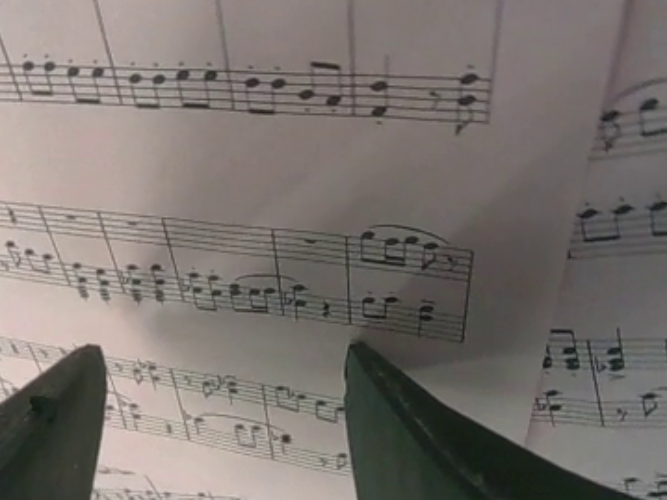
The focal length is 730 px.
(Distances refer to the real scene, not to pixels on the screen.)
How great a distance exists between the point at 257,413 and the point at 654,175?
0.326 feet

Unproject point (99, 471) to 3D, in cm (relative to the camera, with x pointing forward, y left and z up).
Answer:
(20.7, 6.9, -6.6)

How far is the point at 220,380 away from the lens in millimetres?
166

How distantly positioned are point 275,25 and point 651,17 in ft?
0.161

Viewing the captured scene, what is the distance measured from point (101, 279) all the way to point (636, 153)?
0.104 meters

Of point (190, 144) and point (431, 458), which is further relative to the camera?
point (190, 144)

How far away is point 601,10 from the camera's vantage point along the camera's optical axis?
0.322 ft

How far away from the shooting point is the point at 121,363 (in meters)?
0.171

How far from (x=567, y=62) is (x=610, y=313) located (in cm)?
4.7

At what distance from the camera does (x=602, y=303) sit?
0.128 meters

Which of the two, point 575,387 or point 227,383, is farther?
point 227,383

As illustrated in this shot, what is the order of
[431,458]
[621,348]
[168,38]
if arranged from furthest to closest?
[621,348] → [168,38] → [431,458]

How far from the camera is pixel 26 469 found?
89mm

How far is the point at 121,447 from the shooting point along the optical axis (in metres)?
0.196

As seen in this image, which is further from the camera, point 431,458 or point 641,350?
point 641,350

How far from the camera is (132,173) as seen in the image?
13.2 cm

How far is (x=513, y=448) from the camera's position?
0.317 feet

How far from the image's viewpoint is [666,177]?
11.2 centimetres

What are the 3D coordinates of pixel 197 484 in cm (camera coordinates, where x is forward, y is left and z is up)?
(19.8, 3.8, -6.5)

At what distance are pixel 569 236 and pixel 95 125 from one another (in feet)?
0.270

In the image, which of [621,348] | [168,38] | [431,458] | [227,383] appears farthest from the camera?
[227,383]

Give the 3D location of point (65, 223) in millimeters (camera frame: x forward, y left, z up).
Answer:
(144, 55, 5)
